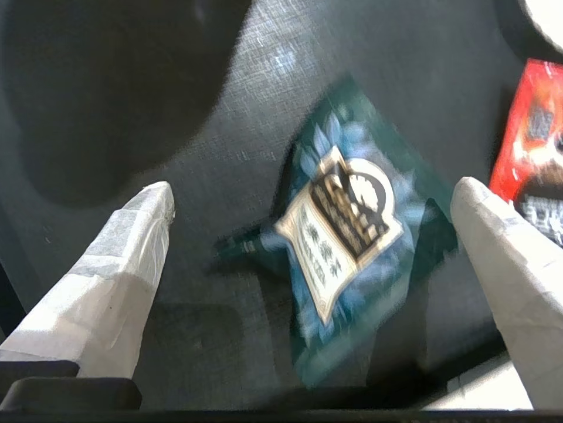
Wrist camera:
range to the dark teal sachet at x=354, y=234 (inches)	5
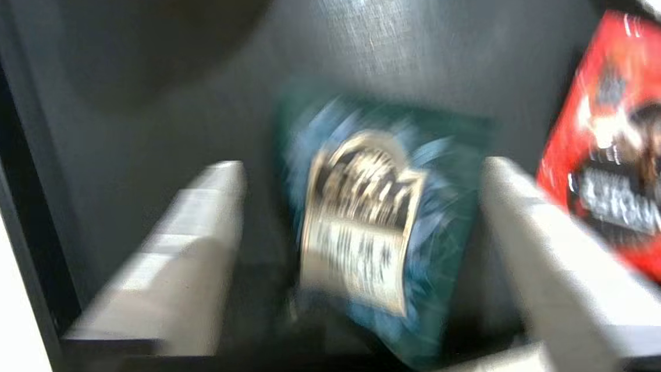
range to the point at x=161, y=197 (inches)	6
